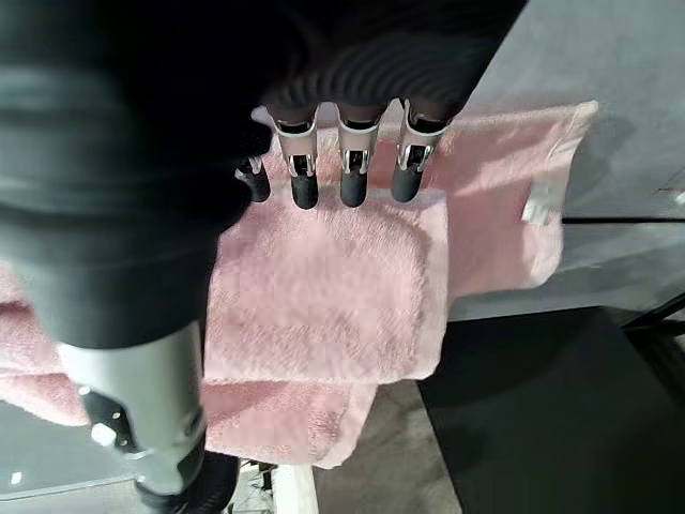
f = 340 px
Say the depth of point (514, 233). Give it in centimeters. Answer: In this image, the depth of point (514, 233) is roughly 27.5 cm.
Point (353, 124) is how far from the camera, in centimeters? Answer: The distance from the camera to point (353, 124) is 12.8 cm.
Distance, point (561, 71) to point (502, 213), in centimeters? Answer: Going straight from point (561, 71) to point (502, 213) covers 9.9 cm.
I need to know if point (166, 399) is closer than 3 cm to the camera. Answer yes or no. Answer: no
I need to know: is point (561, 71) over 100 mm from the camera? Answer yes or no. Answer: yes
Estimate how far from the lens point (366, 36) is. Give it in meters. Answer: In camera coordinates, point (366, 36) has a depth of 0.069 m.
